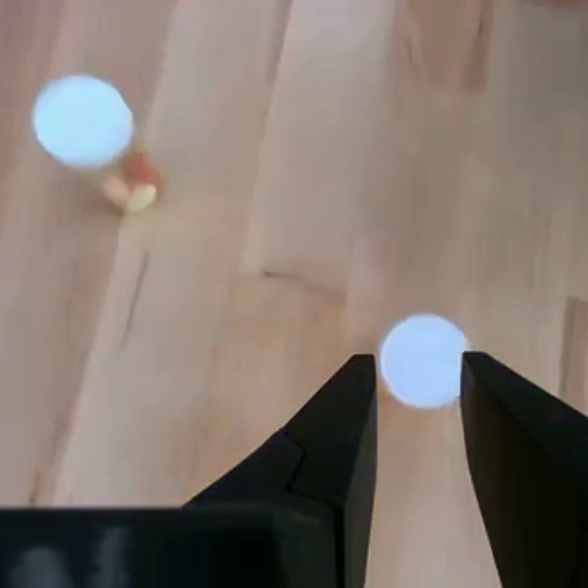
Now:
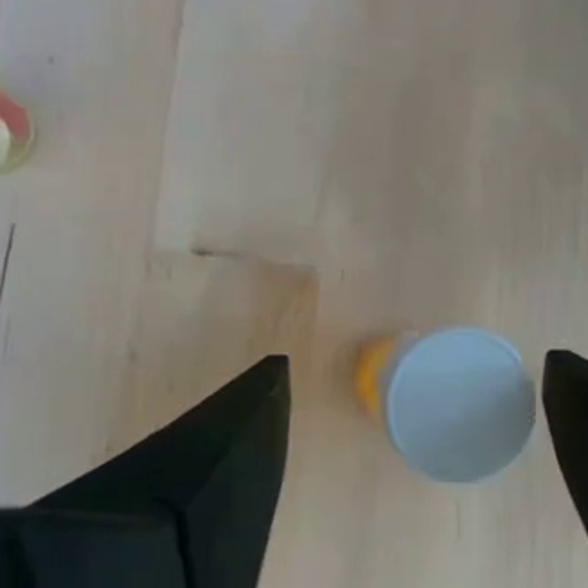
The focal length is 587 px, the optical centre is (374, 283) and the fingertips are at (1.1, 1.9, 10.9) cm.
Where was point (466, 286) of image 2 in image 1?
[451, 310]
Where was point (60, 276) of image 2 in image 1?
[175, 286]
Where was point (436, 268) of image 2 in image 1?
[430, 296]
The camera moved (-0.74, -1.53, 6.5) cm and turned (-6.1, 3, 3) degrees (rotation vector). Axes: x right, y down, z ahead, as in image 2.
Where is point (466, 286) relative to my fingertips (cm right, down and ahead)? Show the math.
Match in image 1: (451, 310)
Lens distortion: small
Without the rotation = (451, 310) rotated by (6.1, -3, -3) degrees = (420, 244)
Disparity in x = 420 - 466 = -46 px
Pixels from centre = 420 - 374 = 46 px
Depth = (focal length * move right - pixels from centre * move ahead) / disparity = (587 * (-0.74) - 46 * 6.5) / (-46) = (-434.38 - 299) / (-46) = -733.38 / (-46) = 15.9 cm
Right of the camera = (x - centre x) * depth / focal length = (466 - 374) * 15.9 / 587 = 2.5 cm
Down from the camera = (y - centre y) * depth / focal length = (286 - 283) * 15.9 / 587 = 0.1 cm
Offset = (right, down, depth) - fingertips = (2.5, 0.1, 15.9) - (1.1, 1.9, 10.9) = (1.4, -1.8, 5.0) cm
If I closed now, would that point be between the fingertips? no
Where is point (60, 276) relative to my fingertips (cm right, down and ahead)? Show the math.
Match in image 1: (175, 286)
Lens distortion: small
Without the rotation = (175, 286) rotated by (6.1, -3, -3) degrees = (138, 234)
Disparity in x = 138 - 60 = 78 px
Pixels from centre = 138 - 374 = -236 px
Depth = (focal length * move right - pixels from centre * move ahead) / disparity = (587 * (-0.74) - (-236) * 6.5) / 78 = (-434.38 - (-1534)) / 78 = 1099.62 / 78 = 14.1 cm
Right of the camera = (x - centre x) * depth / focal length = (60 - 374) * 14.1 / 587 = -7.5 cm
Down from the camera = (y - centre y) * depth / focal length = (276 - 283) * 14.1 / 587 = -0.2 cm
Offset = (right, down, depth) - fingertips = (-7.5, -0.2, 14.1) - (1.1, 1.9, 10.9) = (-8.6, -2.1, 3.2) cm
If I closed now, would that point be between the fingertips? no
